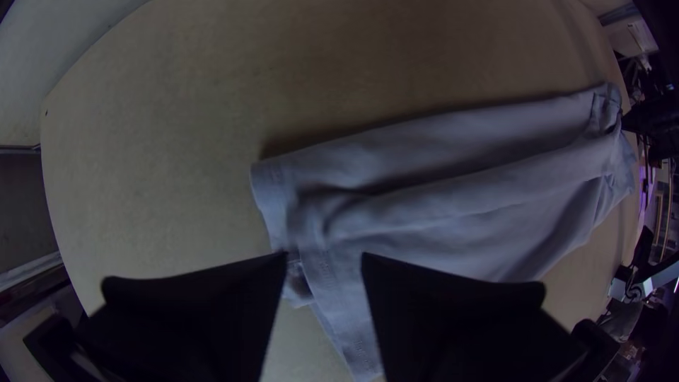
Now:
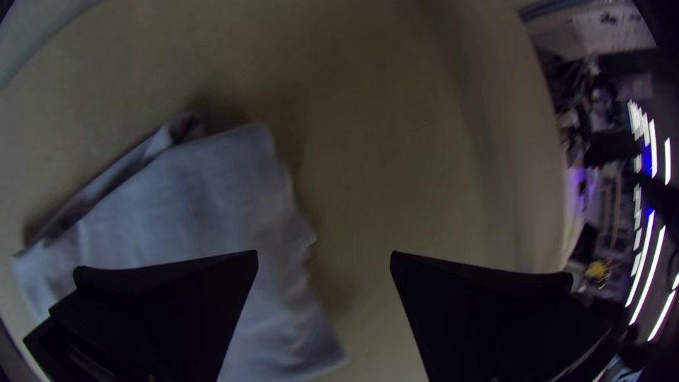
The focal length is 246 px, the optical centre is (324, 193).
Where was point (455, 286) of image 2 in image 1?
on the gripper
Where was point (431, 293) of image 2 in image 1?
on the gripper
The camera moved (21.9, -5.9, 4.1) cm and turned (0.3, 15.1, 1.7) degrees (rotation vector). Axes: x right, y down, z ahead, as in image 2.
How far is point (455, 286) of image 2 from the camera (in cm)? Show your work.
Match in image 1: it moves with the camera, so can't triangulate
Depth: about 6.2 cm
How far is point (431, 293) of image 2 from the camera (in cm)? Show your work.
Match in image 1: it moves with the camera, so can't triangulate
Depth: about 7.4 cm
